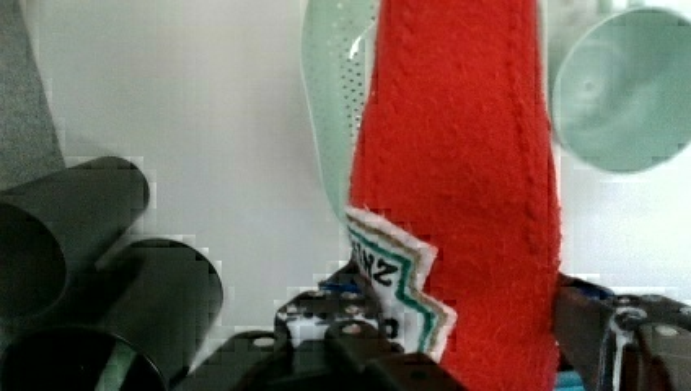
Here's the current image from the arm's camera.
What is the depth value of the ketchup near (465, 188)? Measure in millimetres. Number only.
138

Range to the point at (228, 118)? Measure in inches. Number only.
16.0

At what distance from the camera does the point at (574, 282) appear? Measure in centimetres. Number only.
14.4

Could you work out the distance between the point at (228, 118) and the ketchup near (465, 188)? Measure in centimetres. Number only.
30.3

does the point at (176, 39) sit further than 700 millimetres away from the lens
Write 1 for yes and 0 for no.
0

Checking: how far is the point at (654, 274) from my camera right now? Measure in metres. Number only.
0.413

